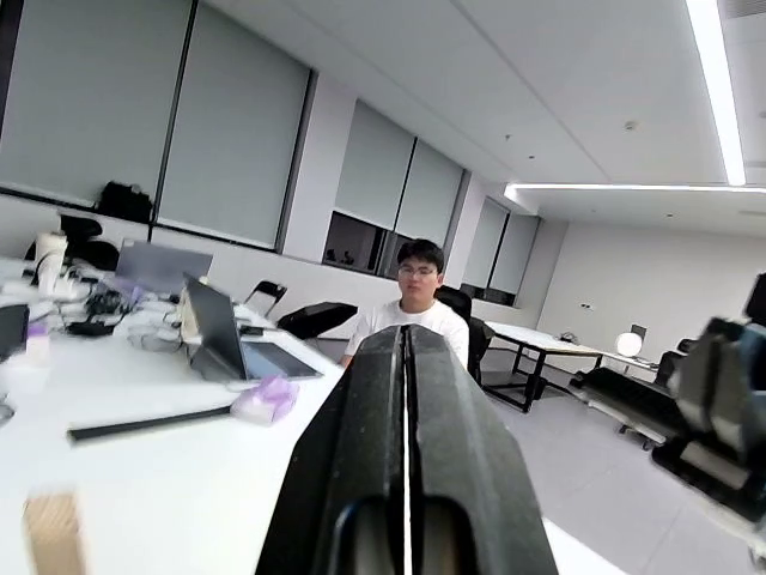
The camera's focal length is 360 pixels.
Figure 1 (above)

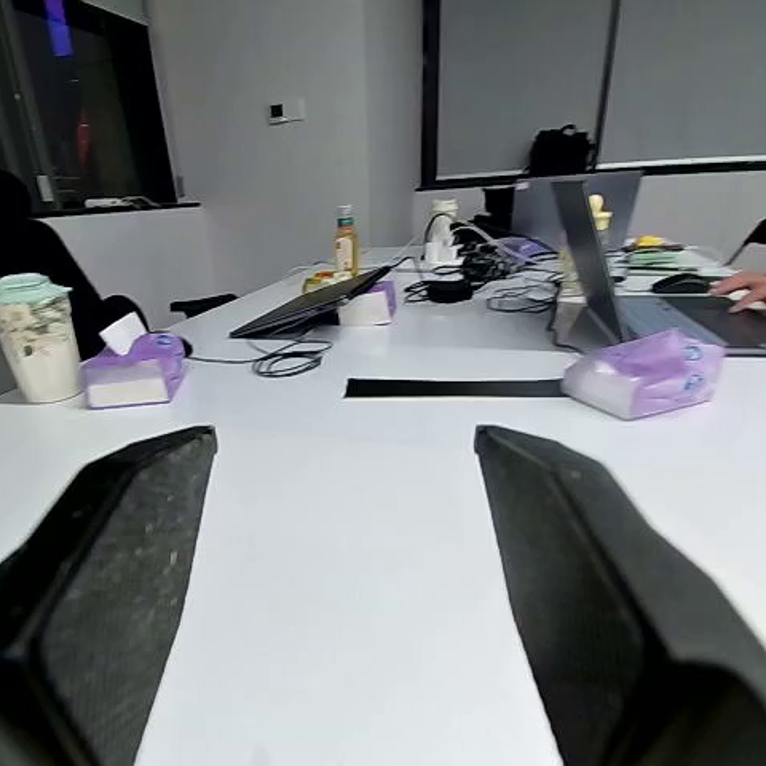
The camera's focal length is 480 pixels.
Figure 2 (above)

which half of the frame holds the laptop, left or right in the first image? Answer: Left
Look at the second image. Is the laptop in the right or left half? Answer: Right
